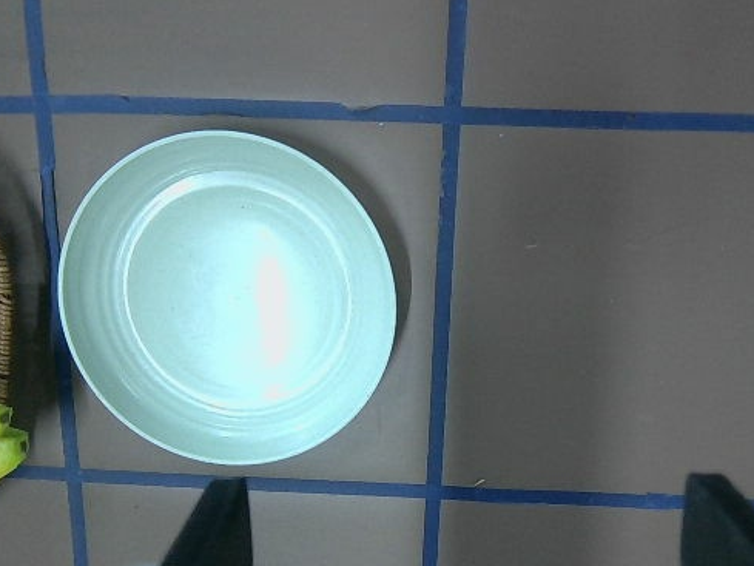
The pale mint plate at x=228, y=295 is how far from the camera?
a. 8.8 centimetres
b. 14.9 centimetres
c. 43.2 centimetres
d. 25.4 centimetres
c
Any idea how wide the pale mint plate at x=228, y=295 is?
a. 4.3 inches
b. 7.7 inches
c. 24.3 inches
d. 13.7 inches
b
